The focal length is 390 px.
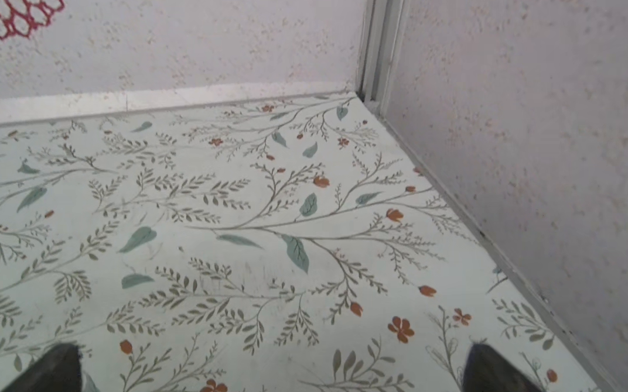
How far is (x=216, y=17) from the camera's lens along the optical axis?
1.536ft

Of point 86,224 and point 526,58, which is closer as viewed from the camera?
point 86,224

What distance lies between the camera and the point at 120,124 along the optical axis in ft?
1.431

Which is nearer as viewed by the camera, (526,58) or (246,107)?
(526,58)

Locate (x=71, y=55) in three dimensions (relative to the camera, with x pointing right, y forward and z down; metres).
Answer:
(-0.299, 0.439, -0.161)

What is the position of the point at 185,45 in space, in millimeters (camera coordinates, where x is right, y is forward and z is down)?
(-167, 478, -183)

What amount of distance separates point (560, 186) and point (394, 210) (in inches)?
5.14

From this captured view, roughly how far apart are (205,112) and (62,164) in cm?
16.7

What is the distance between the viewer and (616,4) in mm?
273

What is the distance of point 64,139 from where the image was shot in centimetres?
40.4

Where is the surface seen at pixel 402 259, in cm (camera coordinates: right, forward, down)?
(6.8, 33.1, 4.5)

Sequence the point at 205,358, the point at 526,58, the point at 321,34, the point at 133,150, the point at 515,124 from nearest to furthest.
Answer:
the point at 205,358
the point at 526,58
the point at 515,124
the point at 133,150
the point at 321,34

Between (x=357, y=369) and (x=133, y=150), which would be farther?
(x=133, y=150)

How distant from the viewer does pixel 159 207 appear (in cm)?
34.6

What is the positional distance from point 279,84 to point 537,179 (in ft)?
1.101

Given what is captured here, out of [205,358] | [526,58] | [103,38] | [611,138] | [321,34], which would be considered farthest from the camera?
[321,34]

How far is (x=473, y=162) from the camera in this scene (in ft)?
1.418

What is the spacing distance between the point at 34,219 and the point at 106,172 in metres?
0.074

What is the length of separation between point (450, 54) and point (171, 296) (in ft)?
1.191

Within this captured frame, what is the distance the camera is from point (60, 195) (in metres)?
0.344

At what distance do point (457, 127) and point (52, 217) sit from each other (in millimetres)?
411

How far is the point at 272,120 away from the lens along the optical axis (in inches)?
18.45

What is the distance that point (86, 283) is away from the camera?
0.283 m
